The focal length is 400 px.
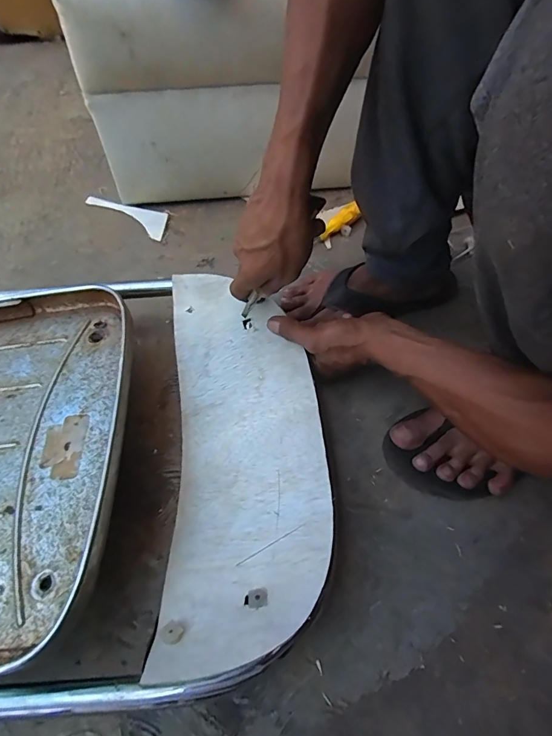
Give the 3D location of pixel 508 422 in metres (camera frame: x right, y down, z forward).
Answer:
(0.181, 0.043, 0.317)

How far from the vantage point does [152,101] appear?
1.926 feet

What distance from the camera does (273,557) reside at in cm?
35.0

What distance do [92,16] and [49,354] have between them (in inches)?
16.31

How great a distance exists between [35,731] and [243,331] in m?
0.418

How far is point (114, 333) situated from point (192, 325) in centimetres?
9.0

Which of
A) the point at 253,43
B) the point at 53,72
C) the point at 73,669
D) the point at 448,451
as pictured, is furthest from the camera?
the point at 53,72

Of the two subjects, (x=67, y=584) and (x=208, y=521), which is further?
(x=208, y=521)

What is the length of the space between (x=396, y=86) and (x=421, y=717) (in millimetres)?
504

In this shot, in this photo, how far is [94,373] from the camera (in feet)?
1.404

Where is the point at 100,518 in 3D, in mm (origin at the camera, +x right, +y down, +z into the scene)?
(-142, 121, 316)

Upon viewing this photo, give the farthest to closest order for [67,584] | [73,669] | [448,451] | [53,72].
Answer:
[53,72]
[448,451]
[73,669]
[67,584]

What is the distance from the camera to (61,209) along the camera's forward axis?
0.708 metres

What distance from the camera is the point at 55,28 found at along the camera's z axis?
1111 mm

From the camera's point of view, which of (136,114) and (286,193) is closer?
(286,193)

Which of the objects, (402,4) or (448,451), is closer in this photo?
(402,4)

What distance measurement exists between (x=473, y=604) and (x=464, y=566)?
34 millimetres

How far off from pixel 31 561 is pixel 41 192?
0.656 m

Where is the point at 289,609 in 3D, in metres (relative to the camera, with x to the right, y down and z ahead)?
(0.010, 0.193, 0.311)

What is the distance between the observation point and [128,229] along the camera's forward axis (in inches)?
26.83

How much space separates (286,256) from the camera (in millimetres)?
380

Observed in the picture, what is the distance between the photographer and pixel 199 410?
1.529 ft

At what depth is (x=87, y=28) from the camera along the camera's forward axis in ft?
1.691
